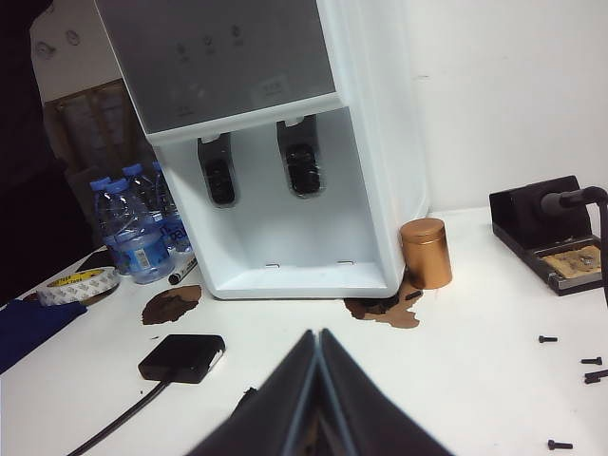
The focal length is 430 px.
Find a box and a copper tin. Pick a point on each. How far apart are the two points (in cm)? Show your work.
Box: at (181, 357), depth ≈ 42.1 cm
Copper tin: at (424, 253), depth ≈ 44.7 cm
Difference in the image plane ≈ 26.2 cm
Depth difference = 44.7 - 42.1 = 2.6 cm
Total distance = √(difference in the image plane² + depth difference²) = √(26.2² + 2.6²) = 26.3 cm
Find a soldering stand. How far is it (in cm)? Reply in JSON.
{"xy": [545, 233], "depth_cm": 45.4}
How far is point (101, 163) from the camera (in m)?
2.301
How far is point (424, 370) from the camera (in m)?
0.355
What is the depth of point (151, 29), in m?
0.402
